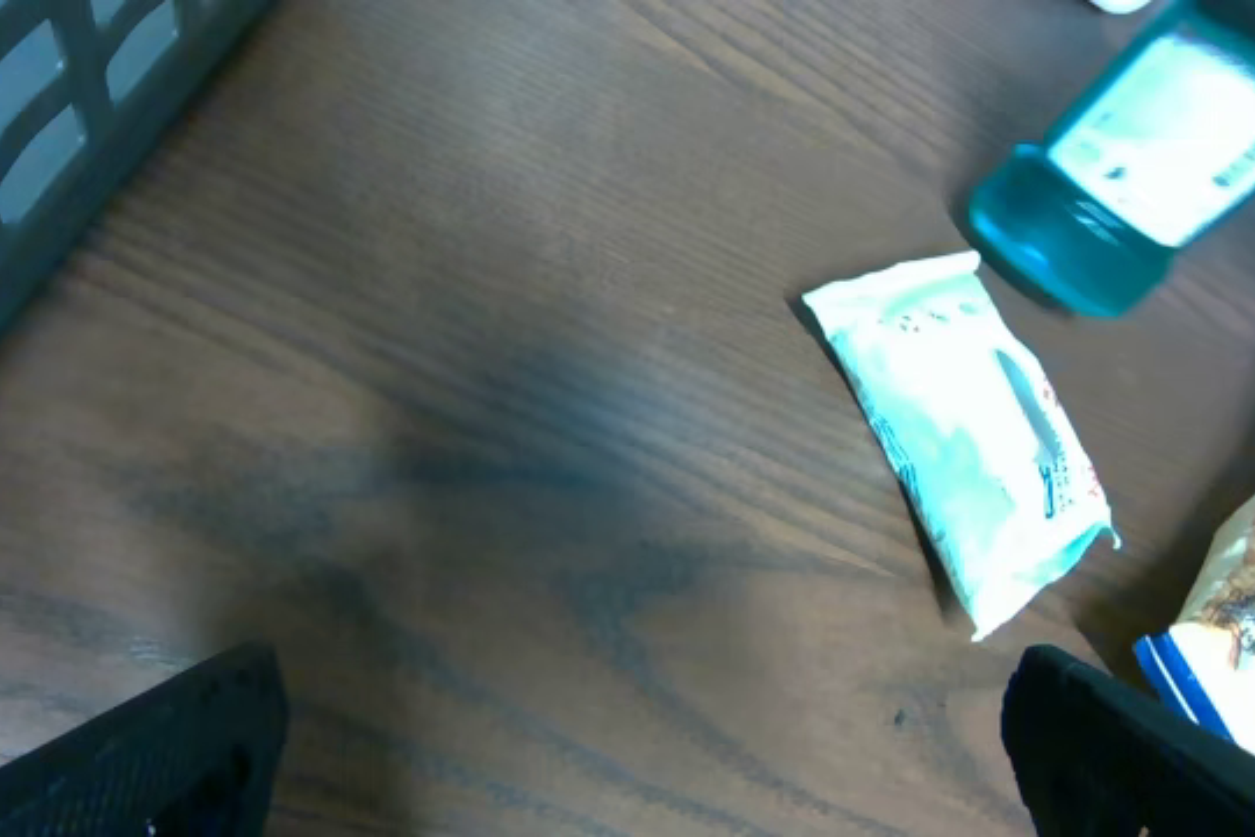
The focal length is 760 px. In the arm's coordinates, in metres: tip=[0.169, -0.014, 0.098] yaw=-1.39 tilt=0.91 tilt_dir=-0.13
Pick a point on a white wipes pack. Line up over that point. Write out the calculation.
White wipes pack: at (967, 419)
Spot straight below the gripper: (479, 709)
Error right in the picture: about 0.146 m
Error up in the picture: about 0.090 m
Picture right, in the arm's axes = (cos(yaw), sin(yaw)) = (cos(-1.39), sin(-1.39)) = (0.180, -0.984)
Picture up, in the arm's axes = (-sin(yaw), cos(yaw)) = (0.984, 0.180)
Move = error right * picture right + error up * picture up = 0.146 * (0.180, -0.984) + 0.090 * (0.984, 0.180) = (0.115, -0.127) m
Target = tip + move = (0.169, -0.014) + (0.115, -0.127) = (0.284, -0.141) m
Distance to move = sqrt(0.115^2 + (-0.127)^2) = 0.171 m
Lined up already (within 0.02 m)? 0.171 >= 0.02, so no
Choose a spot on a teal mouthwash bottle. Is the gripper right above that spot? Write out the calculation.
Teal mouthwash bottle: at (1246, 73)
Spot straight below the gripper: (479, 709)
Error right in the picture: about 0.203 m
Error up in the picture: about 0.186 m
Picture right, in the arm's axes = (cos(yaw), sin(yaw)) = (cos(-1.39), sin(-1.39)) = (0.180, -0.984)
Picture up, in the arm's axes = (-sin(yaw), cos(yaw)) = (0.984, 0.180)
Move = error right * picture right + error up * picture up = 0.203 * (0.180, -0.984) + 0.186 * (0.984, 0.180) = (0.220, -0.166) m
Target = tip + move = (0.169, -0.014) + (0.220, -0.166) = (0.389, -0.180) m
Distance to move = sqrt(0.220^2 + (-0.166)^2) = 0.276 m
Lined up (within 0.02 m)? 0.276 >= 0.02, so no
